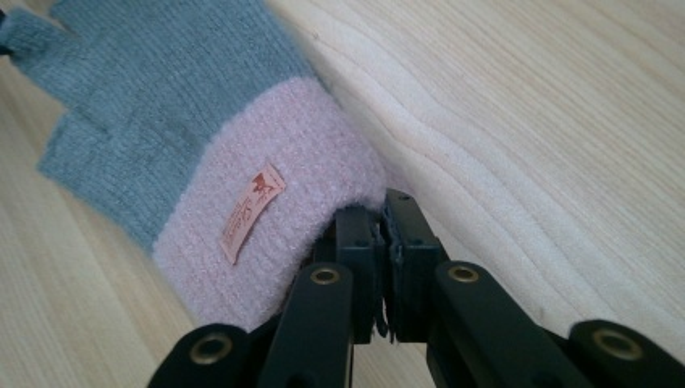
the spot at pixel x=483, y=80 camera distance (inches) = 6.6
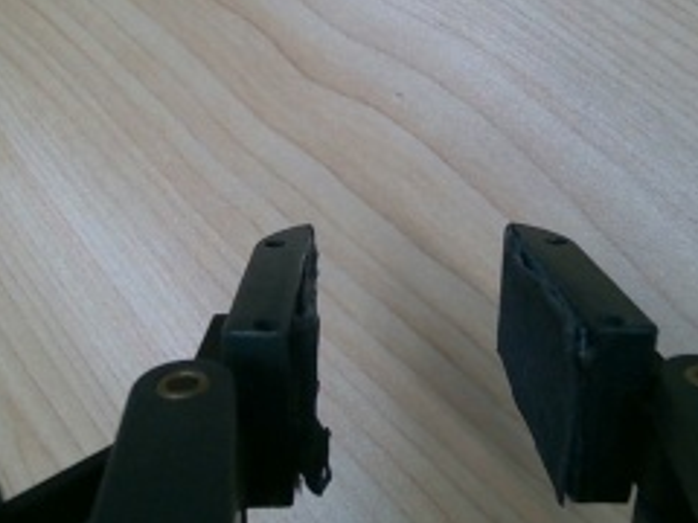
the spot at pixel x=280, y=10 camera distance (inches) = 6.3
